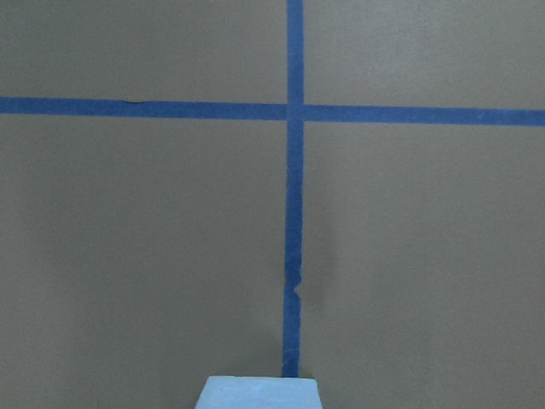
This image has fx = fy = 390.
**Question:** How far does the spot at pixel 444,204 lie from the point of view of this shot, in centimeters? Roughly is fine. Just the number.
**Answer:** 23

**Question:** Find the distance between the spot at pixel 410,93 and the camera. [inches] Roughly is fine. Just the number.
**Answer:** 9

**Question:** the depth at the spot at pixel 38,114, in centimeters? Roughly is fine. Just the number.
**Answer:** 23

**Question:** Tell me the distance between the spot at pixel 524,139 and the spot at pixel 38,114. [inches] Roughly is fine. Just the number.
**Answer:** 11

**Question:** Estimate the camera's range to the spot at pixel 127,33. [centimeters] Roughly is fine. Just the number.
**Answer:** 24

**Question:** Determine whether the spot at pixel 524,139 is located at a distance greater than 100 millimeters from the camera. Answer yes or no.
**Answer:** yes

